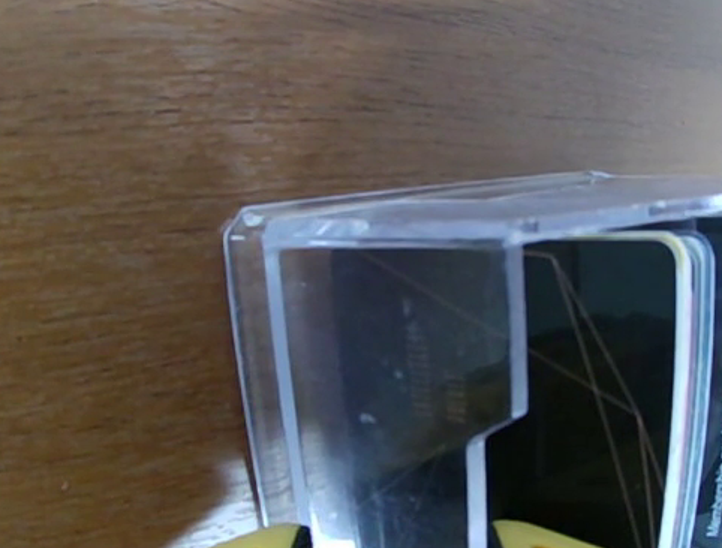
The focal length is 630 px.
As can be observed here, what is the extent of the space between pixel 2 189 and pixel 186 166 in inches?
1.14

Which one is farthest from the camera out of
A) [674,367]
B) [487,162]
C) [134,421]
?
[487,162]

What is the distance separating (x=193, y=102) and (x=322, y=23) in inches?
1.06

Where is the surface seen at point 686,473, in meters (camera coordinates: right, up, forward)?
(0.043, -0.028, 0.073)

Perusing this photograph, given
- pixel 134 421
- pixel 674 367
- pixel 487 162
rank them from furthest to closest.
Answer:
pixel 487 162
pixel 134 421
pixel 674 367

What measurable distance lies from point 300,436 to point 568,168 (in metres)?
0.085

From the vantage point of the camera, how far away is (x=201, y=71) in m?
0.092

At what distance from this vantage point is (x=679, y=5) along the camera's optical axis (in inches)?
6.36

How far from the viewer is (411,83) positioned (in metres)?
0.112

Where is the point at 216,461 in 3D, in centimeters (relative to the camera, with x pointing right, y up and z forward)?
(-2.4, -3.1, 10.0)

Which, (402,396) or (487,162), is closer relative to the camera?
(402,396)

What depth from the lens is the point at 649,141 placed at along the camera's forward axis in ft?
0.510

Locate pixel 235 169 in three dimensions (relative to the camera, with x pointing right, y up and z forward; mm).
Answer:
(-20, 16, 97)

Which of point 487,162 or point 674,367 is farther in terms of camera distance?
point 487,162

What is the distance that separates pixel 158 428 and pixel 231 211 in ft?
0.119

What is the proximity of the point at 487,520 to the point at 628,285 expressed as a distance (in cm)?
3.7

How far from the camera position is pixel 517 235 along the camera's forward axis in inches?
2.83

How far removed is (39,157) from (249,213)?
0.112ft

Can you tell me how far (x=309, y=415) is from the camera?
9.6cm

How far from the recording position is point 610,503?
0.246 ft

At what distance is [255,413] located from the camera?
103 mm

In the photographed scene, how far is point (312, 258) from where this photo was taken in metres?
0.091
